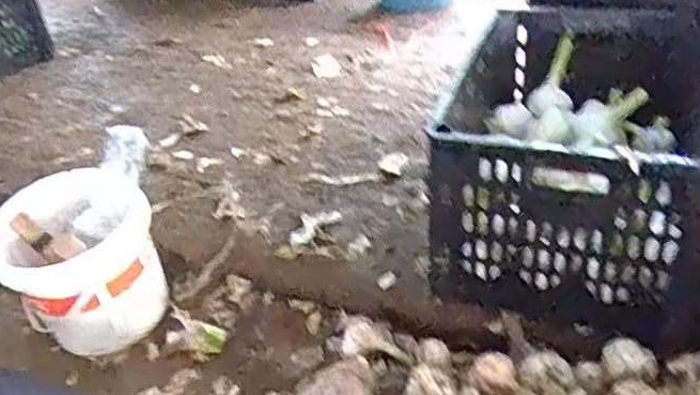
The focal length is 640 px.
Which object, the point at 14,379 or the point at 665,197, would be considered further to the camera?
the point at 14,379

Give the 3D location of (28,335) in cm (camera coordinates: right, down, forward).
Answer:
(-49.3, 21.1, 97.5)

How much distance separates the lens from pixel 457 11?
68.93 inches

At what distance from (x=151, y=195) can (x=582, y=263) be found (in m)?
0.657

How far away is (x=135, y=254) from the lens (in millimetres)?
831

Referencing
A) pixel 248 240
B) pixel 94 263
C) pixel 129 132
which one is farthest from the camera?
pixel 248 240

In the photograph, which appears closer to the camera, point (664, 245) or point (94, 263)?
point (664, 245)

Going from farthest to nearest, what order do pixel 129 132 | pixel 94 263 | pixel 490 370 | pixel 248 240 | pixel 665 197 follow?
pixel 248 240 > pixel 129 132 > pixel 94 263 > pixel 490 370 > pixel 665 197

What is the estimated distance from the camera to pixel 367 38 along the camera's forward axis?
5.233 feet

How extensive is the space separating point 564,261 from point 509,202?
0.092 m

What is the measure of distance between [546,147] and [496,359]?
23.6 centimetres

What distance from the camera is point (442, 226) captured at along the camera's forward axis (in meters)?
0.734

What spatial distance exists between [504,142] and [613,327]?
0.244 meters

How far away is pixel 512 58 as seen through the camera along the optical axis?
1.026 m

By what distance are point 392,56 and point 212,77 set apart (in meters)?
0.447

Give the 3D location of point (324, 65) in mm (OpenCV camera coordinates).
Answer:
(-63, -324, 1561)

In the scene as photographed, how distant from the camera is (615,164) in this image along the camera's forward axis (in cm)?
62.4

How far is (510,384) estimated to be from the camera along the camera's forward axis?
2.302 feet

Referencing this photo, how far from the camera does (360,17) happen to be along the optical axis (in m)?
1.700

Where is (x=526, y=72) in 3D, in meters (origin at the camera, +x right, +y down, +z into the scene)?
(0.290, -0.206, 1.053)

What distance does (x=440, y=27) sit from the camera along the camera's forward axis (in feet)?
5.419

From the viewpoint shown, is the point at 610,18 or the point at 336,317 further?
the point at 610,18

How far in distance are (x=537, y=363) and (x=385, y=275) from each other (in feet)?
0.708
